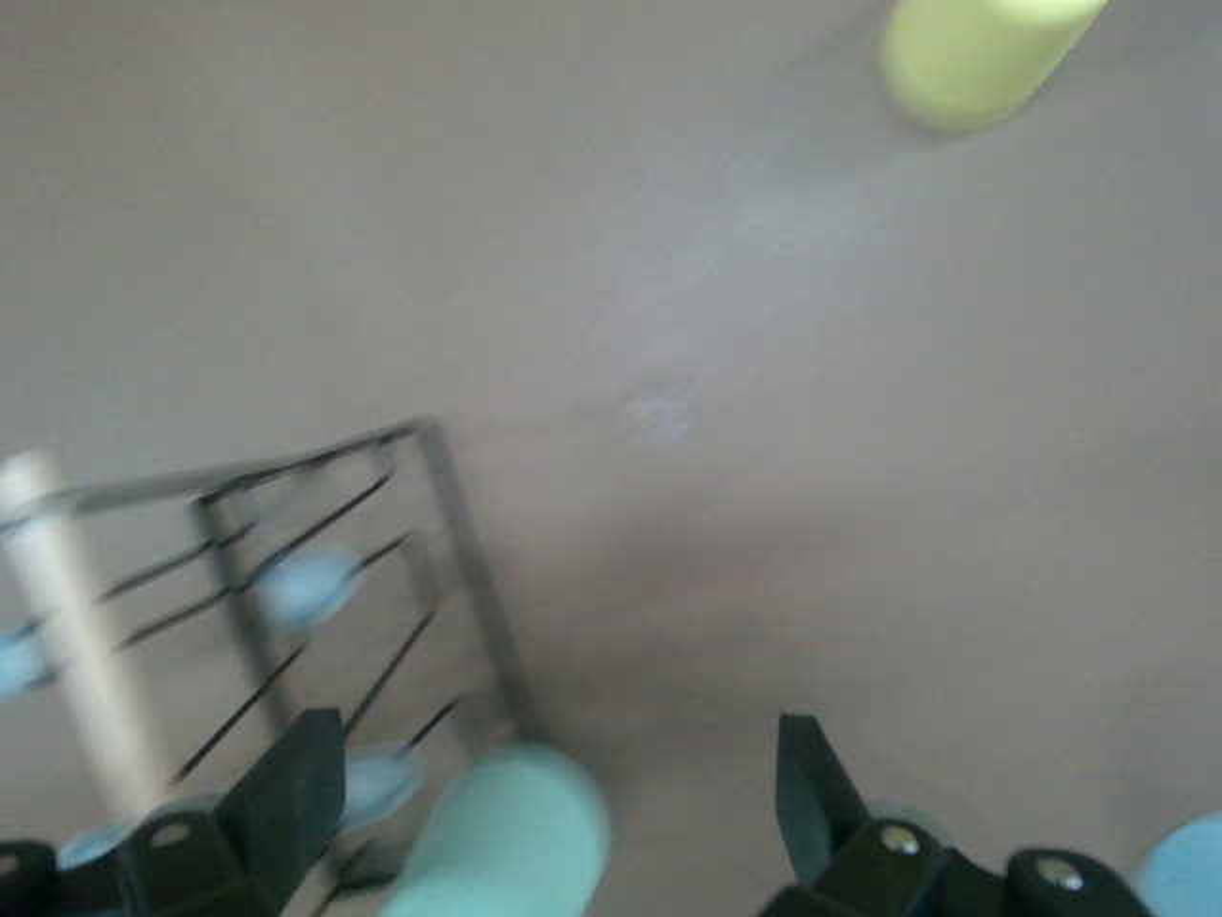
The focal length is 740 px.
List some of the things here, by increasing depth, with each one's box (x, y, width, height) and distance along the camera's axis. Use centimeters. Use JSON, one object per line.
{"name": "white cylinder", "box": [0, 453, 172, 368], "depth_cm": 20.1}
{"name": "light blue round object", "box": [260, 544, 101, 90], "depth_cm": 22.6}
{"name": "light blue round object", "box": [338, 747, 90, 84], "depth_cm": 23.1}
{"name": "light blue round object", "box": [0, 623, 52, 74], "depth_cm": 23.4}
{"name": "light blue round object", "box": [57, 823, 73, 48], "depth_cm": 23.9}
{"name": "light blue round object", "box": [382, 745, 229, 172], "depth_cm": 29.2}
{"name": "black wire rack", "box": [0, 418, 546, 497], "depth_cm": 38.3}

